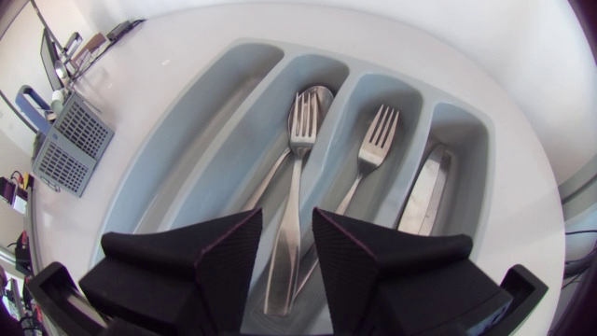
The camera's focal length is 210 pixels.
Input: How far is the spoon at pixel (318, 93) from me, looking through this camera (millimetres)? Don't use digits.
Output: One hundred eighty-six millimetres.
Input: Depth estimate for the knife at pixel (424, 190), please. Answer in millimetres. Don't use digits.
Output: One hundred fifty-four millimetres.
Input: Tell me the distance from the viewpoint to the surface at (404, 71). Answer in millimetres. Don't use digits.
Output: Two hundred thirty-one millimetres.
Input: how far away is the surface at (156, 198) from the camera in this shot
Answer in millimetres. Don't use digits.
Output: One hundred ninety-eight millimetres.
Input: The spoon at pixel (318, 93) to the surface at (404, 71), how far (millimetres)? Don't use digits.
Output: One hundred forty-two millimetres.
